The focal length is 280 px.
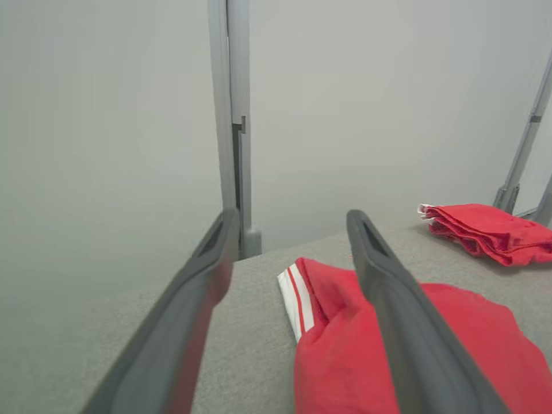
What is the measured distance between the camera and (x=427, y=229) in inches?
16.45

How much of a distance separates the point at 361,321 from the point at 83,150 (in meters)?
0.496

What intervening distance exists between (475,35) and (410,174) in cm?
40.4

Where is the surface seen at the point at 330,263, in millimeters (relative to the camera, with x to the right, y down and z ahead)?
(67, 69, 342)

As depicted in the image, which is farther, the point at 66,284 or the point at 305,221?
the point at 305,221

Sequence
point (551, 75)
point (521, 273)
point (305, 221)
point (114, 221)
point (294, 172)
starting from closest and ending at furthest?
point (521, 273) → point (114, 221) → point (294, 172) → point (305, 221) → point (551, 75)

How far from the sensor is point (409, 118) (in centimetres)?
70.9

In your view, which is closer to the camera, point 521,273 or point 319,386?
point 319,386

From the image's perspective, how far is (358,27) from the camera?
553 millimetres

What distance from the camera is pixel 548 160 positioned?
3.521 feet

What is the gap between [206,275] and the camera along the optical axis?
7.7 centimetres

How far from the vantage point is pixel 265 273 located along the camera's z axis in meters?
0.329

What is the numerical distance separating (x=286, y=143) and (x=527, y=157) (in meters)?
1.052

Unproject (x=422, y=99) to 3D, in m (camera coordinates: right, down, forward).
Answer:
(0.386, -0.282, 0.700)

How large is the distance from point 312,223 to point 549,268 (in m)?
0.483

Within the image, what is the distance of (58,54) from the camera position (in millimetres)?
407

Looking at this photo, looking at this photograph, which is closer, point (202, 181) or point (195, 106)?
point (195, 106)

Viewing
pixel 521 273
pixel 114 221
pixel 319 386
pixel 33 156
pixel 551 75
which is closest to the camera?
pixel 319 386

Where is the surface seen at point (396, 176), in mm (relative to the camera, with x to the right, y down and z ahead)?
(347, -85, 782)

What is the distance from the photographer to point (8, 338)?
258mm

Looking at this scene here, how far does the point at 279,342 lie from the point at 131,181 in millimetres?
411

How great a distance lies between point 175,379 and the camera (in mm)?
58

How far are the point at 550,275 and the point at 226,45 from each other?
59.4 centimetres
